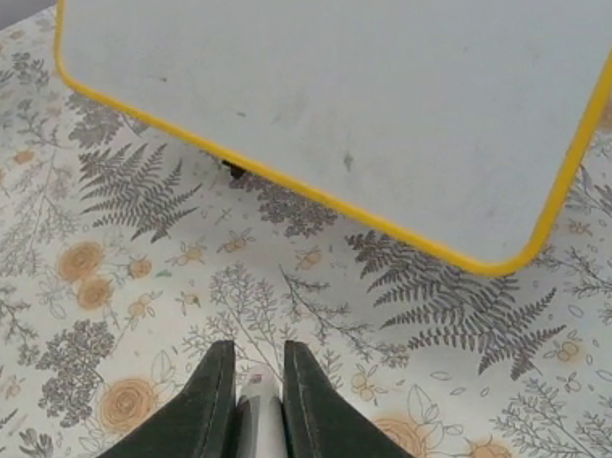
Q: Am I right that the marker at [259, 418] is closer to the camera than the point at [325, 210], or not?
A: yes
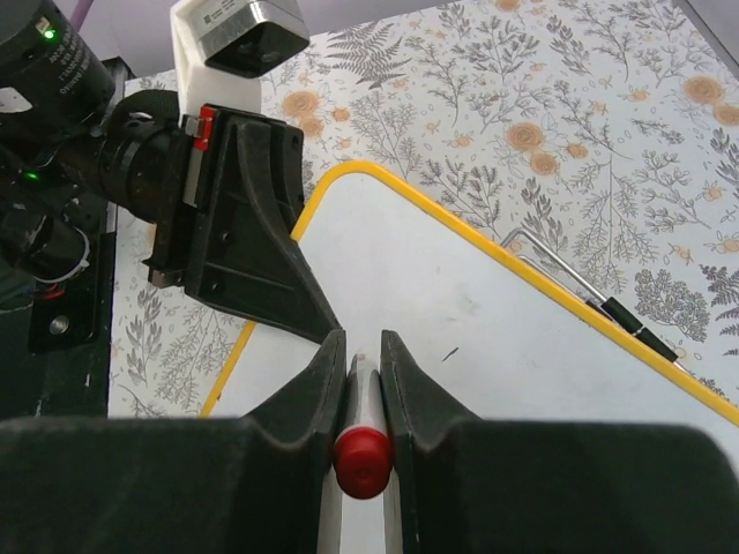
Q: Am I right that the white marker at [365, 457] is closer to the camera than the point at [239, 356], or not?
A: yes
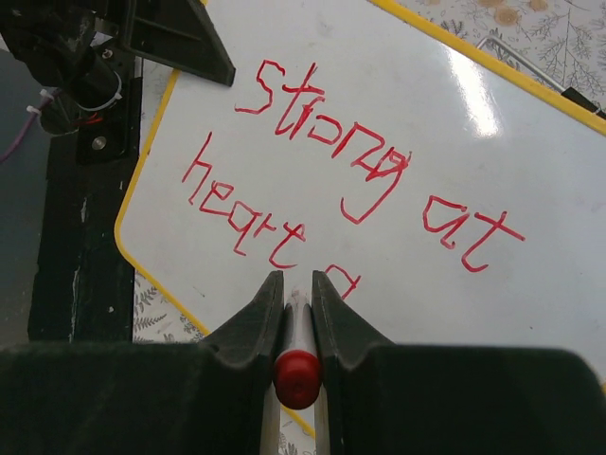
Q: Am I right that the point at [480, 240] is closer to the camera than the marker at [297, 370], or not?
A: no
